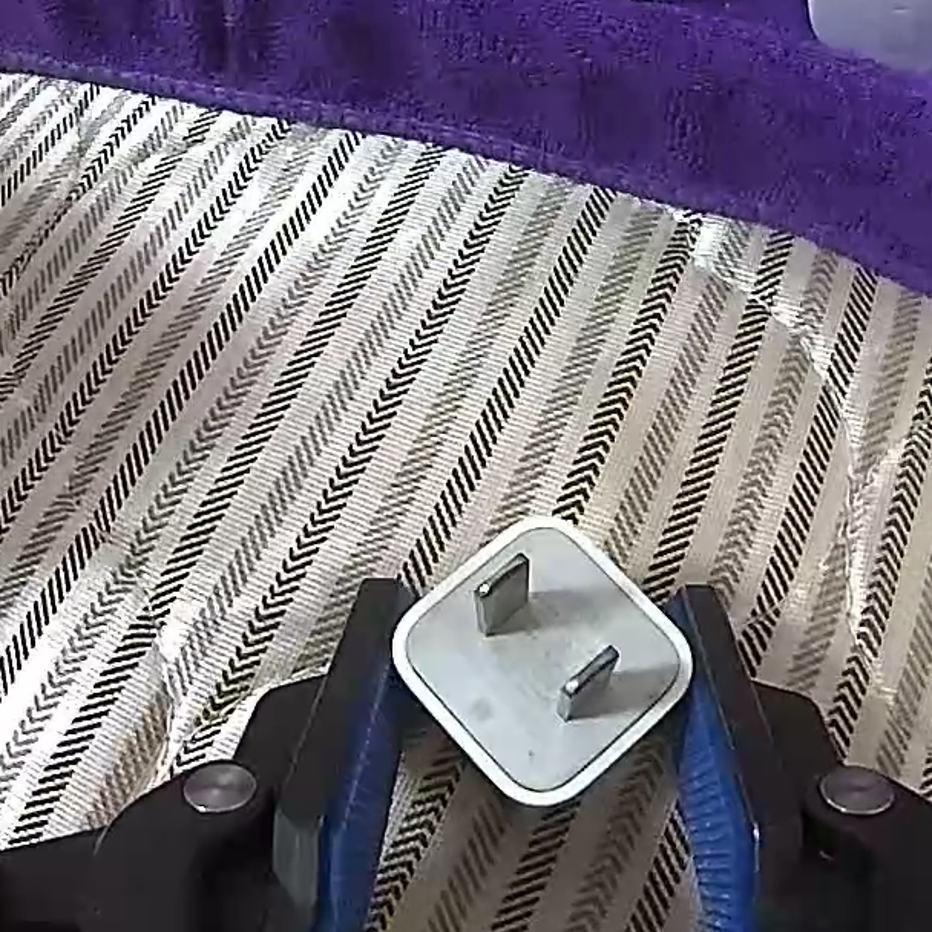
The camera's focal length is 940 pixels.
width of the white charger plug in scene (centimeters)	2.6
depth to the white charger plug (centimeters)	9.6
